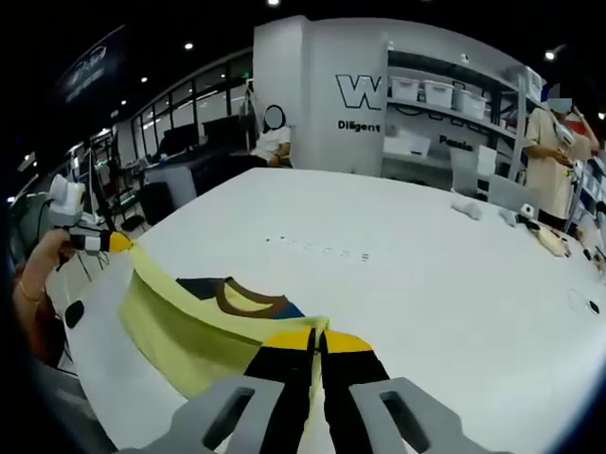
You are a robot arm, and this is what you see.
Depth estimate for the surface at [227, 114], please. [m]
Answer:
2.940 m.
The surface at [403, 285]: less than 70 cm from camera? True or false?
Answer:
true
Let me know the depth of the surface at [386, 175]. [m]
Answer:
2.253 m.
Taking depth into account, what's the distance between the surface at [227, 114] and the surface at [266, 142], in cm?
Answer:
Close to 192.2 cm.
